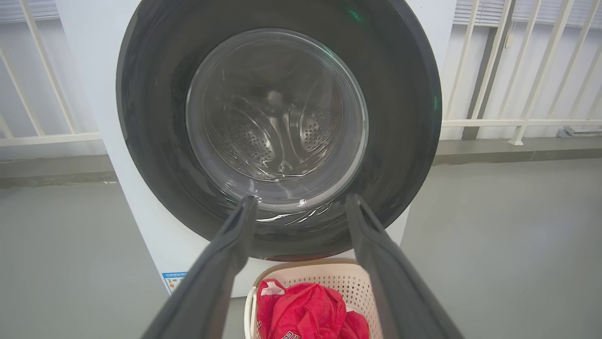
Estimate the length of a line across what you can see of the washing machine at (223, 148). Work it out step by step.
True size ≈ 53.1 cm
Opposite edges: (106, 148), (435, 148)
Apparent size = 435 - 106 = 329 px
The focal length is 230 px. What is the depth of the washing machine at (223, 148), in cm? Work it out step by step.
Depth = focal length × true size / apparent size = 230 × 53.1 / 329 = 37.1 cm
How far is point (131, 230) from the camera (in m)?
0.855
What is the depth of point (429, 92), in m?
0.300
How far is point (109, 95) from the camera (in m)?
0.344
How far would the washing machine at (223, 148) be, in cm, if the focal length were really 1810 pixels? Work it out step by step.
Depth = focal length × true size / apparent size = 1810 × 53.1 / 329 = 292.1 cm
